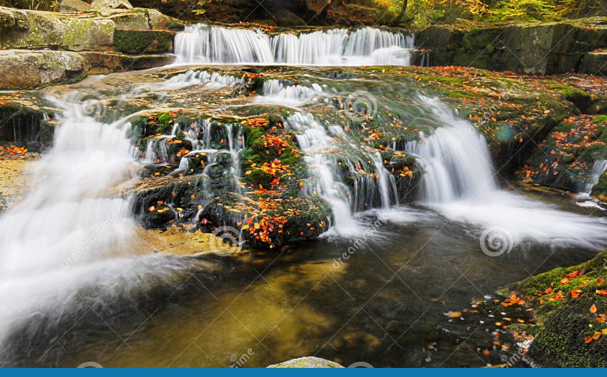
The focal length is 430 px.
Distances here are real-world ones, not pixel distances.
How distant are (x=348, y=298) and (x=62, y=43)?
400 inches

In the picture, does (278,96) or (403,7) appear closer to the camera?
(278,96)

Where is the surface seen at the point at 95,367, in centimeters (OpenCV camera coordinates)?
(-194, 167, 400)

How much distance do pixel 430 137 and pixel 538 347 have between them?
571 centimetres

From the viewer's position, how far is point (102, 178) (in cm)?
736

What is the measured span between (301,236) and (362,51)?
1033 centimetres

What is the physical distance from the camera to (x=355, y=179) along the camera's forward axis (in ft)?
24.9

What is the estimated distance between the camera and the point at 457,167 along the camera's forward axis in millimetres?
8948

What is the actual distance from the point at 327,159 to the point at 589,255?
4205 millimetres

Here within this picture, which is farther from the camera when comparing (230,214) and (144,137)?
(144,137)

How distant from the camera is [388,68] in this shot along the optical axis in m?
13.1

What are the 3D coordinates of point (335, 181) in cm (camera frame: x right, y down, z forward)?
(55, -12, 748)

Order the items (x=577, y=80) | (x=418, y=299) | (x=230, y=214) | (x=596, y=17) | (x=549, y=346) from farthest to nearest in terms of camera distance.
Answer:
(x=596, y=17) → (x=577, y=80) → (x=230, y=214) → (x=418, y=299) → (x=549, y=346)

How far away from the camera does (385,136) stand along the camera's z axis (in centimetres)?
877

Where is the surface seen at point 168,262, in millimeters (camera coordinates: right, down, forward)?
(-1858, 1009, 5893)

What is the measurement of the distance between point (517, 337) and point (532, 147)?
6.96 metres

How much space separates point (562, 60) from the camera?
13130 millimetres

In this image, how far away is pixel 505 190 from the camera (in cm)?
912

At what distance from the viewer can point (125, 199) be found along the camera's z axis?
675 cm

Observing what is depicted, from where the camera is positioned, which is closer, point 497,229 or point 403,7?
point 497,229

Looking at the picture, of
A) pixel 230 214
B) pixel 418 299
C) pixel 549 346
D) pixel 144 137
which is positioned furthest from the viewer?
pixel 144 137

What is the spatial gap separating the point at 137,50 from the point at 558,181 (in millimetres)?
11574

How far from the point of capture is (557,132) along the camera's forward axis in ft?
32.8
